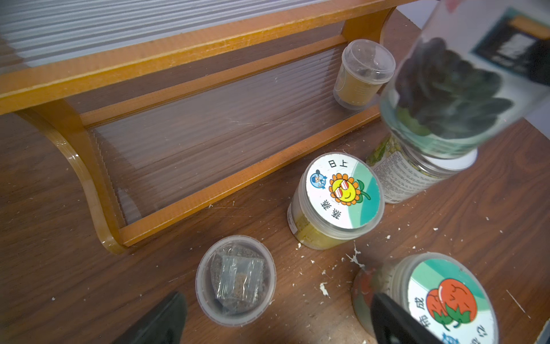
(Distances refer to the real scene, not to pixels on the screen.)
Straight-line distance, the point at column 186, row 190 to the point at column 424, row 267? ~10.6 inches
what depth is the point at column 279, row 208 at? ~10.5 inches
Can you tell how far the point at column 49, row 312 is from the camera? ~7.5 inches
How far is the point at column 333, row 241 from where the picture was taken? ~7.7 inches
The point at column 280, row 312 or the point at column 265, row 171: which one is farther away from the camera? the point at column 265, row 171
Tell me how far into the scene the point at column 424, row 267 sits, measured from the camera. ~6.7 inches
